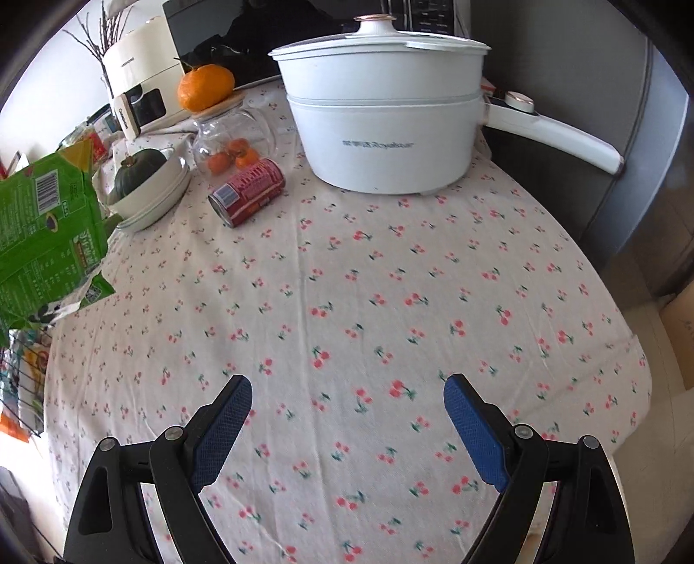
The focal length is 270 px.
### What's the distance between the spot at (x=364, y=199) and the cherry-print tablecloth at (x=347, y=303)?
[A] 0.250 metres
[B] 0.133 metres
B

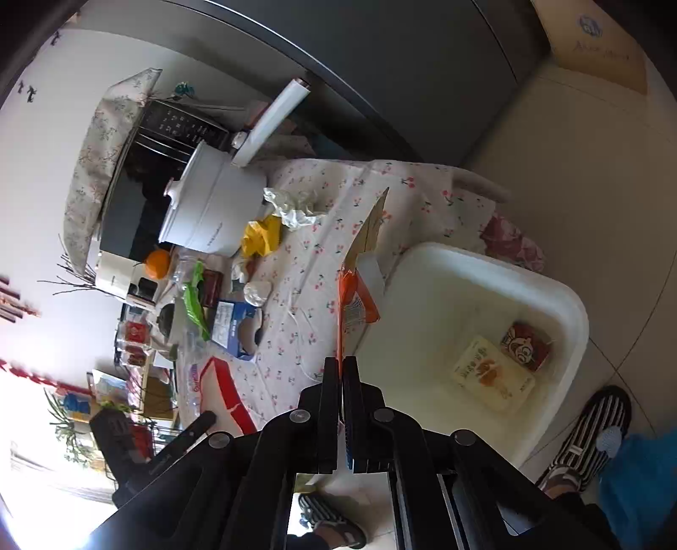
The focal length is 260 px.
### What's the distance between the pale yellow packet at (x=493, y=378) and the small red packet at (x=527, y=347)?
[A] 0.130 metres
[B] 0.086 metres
B

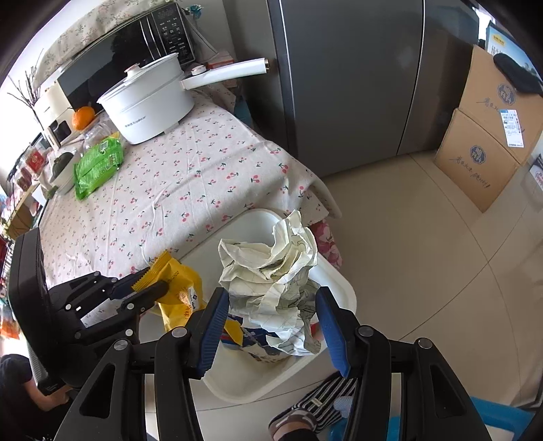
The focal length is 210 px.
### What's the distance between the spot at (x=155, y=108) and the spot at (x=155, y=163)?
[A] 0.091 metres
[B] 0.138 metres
B

